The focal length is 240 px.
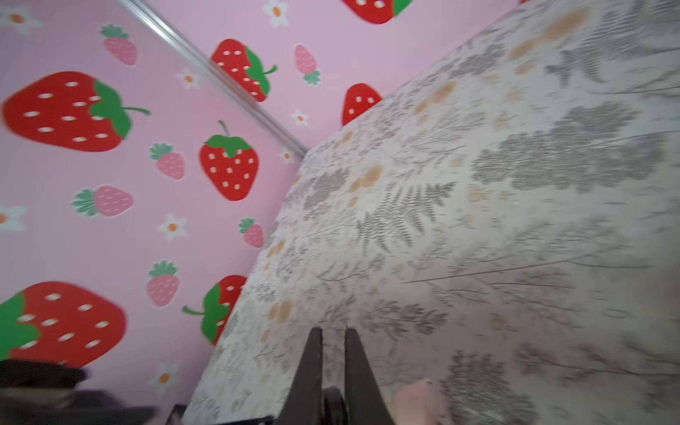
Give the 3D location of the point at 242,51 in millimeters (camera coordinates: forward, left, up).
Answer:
(642, 253, 390)

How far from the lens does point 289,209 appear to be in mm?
660

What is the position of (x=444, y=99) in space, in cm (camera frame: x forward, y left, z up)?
(38.2, -17.5, 16.0)

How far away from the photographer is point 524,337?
0.544 feet

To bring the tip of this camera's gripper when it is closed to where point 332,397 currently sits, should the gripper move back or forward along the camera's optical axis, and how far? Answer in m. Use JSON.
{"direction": "back", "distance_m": 0.019}

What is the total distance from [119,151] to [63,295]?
296mm

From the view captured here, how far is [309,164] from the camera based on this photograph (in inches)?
28.83

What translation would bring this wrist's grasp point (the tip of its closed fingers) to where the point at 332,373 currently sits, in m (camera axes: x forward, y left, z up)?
(0.175, 0.003, -0.127)

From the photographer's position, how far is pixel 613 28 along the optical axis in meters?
0.23

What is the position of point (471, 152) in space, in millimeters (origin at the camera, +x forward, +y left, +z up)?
(286, -163, 61)

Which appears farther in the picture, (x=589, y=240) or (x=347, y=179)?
(x=347, y=179)

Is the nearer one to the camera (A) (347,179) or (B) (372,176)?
(B) (372,176)

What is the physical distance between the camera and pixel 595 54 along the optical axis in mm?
235

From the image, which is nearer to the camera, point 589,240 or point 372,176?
point 589,240

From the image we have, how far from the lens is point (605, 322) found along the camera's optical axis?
0.468 ft

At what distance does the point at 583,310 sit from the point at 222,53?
2.755 ft

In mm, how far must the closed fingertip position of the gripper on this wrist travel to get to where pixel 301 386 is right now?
30

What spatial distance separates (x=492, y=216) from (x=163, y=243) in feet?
2.18

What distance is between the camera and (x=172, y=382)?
0.54 meters

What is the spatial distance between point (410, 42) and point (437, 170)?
325mm

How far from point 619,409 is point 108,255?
740 mm

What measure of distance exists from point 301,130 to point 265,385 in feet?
2.18

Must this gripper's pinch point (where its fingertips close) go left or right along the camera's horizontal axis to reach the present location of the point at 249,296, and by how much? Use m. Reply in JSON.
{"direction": "left", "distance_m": 0.200}

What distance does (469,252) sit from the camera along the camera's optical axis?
22.6 cm

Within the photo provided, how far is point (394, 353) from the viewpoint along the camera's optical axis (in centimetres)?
22.8

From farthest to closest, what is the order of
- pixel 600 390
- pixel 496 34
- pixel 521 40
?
pixel 496 34
pixel 521 40
pixel 600 390

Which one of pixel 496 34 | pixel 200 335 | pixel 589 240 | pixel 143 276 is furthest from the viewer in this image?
pixel 200 335
